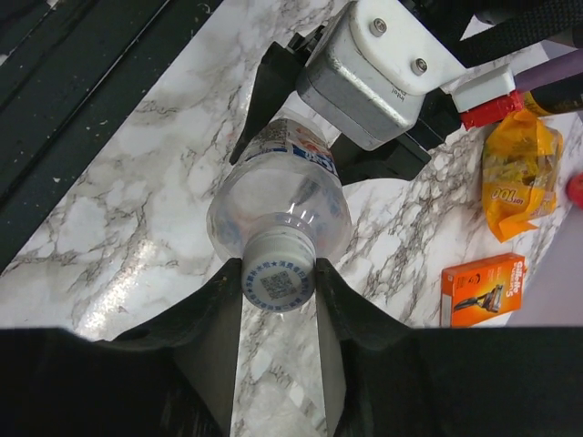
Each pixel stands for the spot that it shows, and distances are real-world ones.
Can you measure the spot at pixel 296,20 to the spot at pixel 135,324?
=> My estimate is 386 mm.
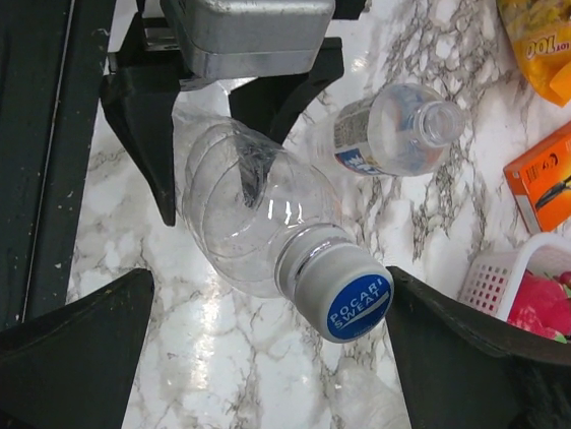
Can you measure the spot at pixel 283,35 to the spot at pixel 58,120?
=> My estimate is 339 mm.
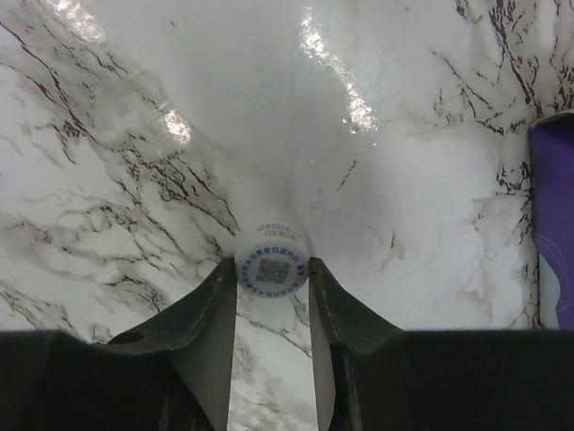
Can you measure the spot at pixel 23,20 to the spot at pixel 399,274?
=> My estimate is 160 mm.
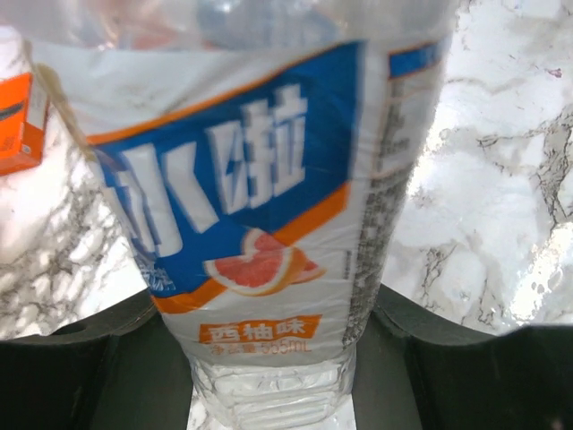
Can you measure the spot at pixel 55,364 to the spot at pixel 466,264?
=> My estimate is 233 mm.
